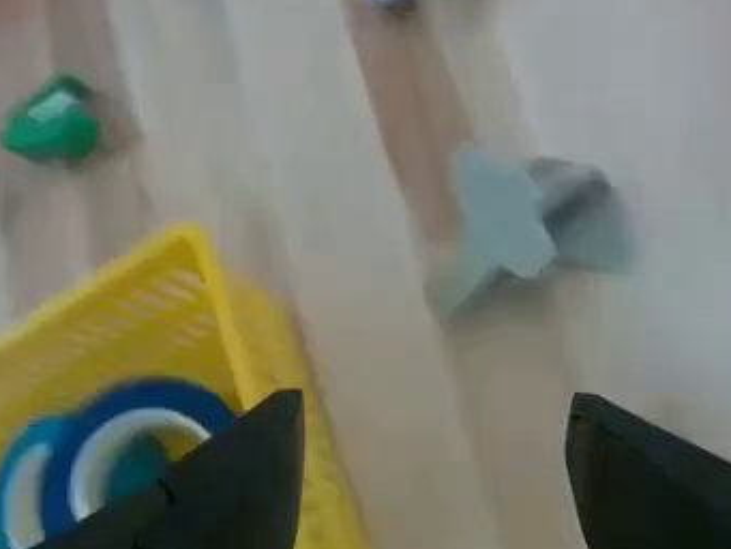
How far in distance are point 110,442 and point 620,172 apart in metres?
0.162

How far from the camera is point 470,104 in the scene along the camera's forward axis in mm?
215

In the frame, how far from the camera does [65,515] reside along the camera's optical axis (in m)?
0.190

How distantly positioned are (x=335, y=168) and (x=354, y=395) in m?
0.075

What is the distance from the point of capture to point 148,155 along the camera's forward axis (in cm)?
26.9

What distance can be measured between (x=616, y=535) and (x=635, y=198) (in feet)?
0.404

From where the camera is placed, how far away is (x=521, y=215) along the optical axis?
16.0 cm

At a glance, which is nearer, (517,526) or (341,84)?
(517,526)

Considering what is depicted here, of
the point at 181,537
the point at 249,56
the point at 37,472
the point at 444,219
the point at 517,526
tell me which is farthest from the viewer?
the point at 249,56

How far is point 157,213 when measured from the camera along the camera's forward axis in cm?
26.2

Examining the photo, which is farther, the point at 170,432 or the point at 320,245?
the point at 320,245

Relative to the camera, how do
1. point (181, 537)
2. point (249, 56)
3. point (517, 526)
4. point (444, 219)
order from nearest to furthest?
point (181, 537)
point (517, 526)
point (444, 219)
point (249, 56)

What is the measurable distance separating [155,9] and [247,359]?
0.586 feet

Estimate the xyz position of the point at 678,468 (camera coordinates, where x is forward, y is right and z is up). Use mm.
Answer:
(77, 35, -22)

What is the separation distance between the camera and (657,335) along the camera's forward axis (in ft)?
0.593

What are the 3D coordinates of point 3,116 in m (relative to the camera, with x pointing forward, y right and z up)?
(0.312, -0.161, 0.070)

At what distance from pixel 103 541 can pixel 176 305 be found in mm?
152

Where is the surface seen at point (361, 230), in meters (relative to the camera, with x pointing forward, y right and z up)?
(0.224, -0.001, 0.014)

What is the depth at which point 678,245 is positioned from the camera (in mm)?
182

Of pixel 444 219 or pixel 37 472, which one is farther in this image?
pixel 37 472

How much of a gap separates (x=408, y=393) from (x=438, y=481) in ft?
0.088

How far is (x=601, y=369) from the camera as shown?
0.606 feet

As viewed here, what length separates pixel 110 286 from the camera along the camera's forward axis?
0.192m
